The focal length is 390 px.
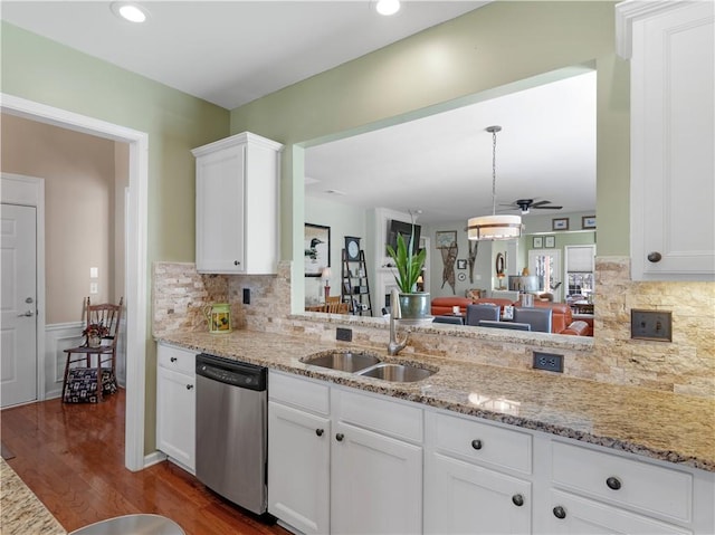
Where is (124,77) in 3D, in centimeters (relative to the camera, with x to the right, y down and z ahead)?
(-156, -127, 258)

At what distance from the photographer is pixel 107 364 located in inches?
172

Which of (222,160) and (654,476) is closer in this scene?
(654,476)

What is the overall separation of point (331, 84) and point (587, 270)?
9545 mm

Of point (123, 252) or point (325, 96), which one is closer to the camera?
point (325, 96)

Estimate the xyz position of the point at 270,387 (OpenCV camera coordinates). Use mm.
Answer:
(-449, 620, 2002)

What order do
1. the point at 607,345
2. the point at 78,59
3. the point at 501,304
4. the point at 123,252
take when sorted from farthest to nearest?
the point at 501,304
the point at 123,252
the point at 78,59
the point at 607,345

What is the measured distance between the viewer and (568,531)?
1.21 meters

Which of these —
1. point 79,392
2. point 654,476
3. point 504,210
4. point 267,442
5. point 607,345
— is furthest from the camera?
point 504,210

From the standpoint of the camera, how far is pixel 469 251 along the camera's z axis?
10.3 m

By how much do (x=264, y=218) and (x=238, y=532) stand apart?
187 cm

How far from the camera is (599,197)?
1.64 metres

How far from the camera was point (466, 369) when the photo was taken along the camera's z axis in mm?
1867

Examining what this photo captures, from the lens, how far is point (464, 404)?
1.38 m

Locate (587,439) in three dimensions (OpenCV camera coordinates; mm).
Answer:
(678, 508, 1140)

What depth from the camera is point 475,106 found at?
123 inches

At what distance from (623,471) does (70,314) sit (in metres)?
4.91

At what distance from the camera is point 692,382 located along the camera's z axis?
4.80 ft

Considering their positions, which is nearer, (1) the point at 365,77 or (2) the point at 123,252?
(1) the point at 365,77

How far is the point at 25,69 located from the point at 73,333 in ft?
9.74

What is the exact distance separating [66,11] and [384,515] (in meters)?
2.90

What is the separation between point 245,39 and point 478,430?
233 cm

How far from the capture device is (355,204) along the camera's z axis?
7.68 m
